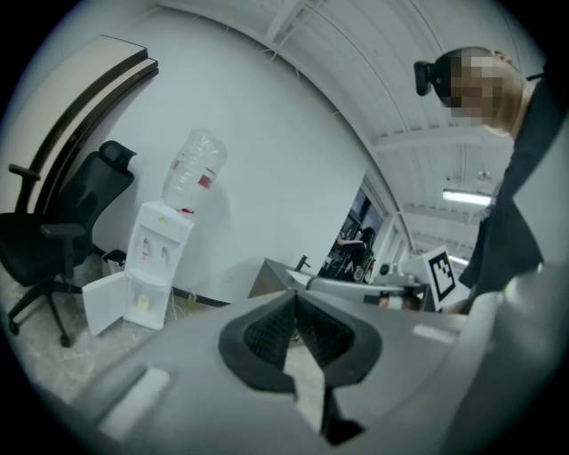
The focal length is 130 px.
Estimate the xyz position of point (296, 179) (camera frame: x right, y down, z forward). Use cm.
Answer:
(7.3, -49.1, 143.3)

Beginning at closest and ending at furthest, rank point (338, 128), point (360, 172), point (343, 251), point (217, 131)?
1. point (217, 131)
2. point (338, 128)
3. point (360, 172)
4. point (343, 251)

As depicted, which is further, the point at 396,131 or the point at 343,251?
the point at 343,251

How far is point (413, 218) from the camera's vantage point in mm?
3006

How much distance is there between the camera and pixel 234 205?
3.727ft

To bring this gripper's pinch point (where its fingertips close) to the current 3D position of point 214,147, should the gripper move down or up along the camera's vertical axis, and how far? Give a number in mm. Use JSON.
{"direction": "up", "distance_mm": 487}

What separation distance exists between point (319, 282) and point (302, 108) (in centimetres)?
189.2

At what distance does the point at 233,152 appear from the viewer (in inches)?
41.90

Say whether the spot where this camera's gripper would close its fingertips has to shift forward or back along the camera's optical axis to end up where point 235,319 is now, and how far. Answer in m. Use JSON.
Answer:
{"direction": "back", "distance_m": 0.048}

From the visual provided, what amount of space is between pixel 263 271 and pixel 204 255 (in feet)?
1.775

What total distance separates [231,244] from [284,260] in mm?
624

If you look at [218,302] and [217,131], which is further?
[218,302]

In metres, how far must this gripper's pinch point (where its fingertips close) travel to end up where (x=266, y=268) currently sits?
1.051

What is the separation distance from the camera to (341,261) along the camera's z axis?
2.508 metres

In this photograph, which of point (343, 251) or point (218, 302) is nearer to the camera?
point (218, 302)

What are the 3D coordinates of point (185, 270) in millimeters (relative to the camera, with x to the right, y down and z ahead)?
(-900, 404, 960)

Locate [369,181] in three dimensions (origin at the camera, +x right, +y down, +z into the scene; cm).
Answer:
(169.3, -90.0, 257.1)

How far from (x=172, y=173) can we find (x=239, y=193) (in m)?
0.607

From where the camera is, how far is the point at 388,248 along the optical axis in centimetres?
366.3

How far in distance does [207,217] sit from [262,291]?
0.761 metres

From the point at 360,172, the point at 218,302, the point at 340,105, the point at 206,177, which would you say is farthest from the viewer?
the point at 360,172

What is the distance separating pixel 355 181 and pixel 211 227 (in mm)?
2115

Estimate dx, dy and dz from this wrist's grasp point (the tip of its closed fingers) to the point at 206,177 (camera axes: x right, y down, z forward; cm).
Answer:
(-48.7, -32.3, 57.5)

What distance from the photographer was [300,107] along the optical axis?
132.4cm

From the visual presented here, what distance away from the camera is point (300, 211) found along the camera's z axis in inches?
59.73

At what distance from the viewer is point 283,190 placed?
1371 millimetres

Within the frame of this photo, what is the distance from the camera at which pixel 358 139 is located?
1959 mm
